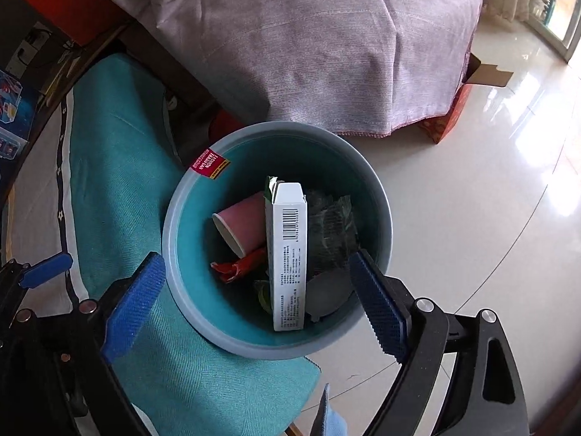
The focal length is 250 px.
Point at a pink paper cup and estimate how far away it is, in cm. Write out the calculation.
Location: (243, 224)
Edge pixels: (236, 203), (258, 247)
Apparent size = √((258 − 236)² + (247 − 203)²) = 49 px
True size ≈ 6.0 cm
Distance = focal length × true size / apparent size = 250 × 6.0 / 49 = 30.6 cm
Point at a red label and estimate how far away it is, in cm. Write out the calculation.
Location: (210, 164)
Edge pixels: (202, 175), (218, 154)
Apparent size = √((218 − 202)² + (175 − 154)²) = 26 px
True size ≈ 3.1 cm
Distance = focal length × true size / apparent size = 250 × 3.1 / 26 = 29.8 cm
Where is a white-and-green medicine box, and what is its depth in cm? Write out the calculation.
Location: (288, 255)
Edge pixels: (268, 254), (307, 253)
Apparent size = √((307 − 268)² + (254 − 253)²) = 39 px
True size ≈ 3.7 cm
Distance = focal length × true size / apparent size = 250 × 3.7 / 39 = 23.7 cm
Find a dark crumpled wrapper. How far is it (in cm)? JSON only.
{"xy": [330, 234], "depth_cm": 26.7}
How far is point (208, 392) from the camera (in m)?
0.163
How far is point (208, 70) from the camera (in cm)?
32.0
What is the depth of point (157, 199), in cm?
29.8
